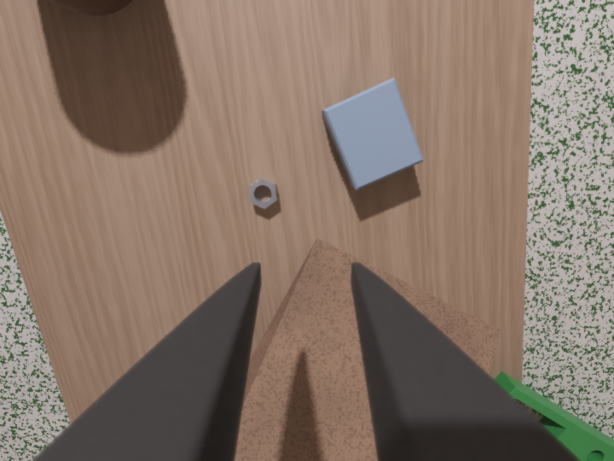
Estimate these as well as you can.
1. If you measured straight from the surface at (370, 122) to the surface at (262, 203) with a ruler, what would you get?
Approx. 78mm
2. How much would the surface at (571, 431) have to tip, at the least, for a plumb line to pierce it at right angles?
Approx. 0°
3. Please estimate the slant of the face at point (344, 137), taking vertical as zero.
Approx. 90°
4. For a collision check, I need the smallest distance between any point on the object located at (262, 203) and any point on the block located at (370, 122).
Approx. 42mm
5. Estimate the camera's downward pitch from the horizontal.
Approx. 75°
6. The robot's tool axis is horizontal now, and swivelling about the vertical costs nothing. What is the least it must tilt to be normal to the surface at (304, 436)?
Approx. 60°
